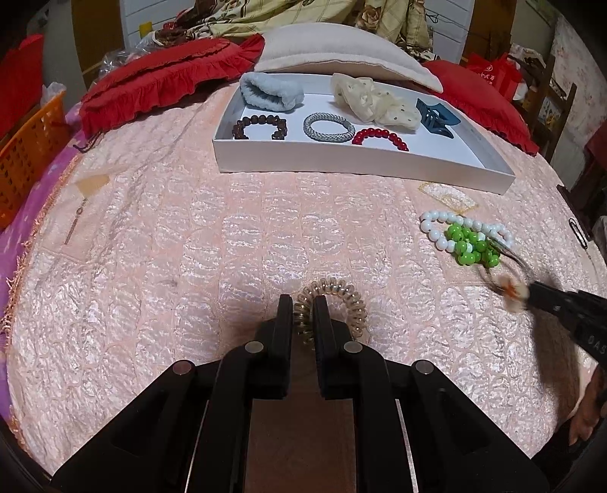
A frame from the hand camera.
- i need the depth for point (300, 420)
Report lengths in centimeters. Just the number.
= 9.4
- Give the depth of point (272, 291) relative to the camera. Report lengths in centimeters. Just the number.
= 13.3
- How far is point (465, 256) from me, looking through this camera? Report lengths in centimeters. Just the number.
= 14.5
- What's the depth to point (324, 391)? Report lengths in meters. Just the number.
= 0.062
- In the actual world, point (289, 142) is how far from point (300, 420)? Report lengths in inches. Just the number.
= 7.1
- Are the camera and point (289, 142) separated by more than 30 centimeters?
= nope
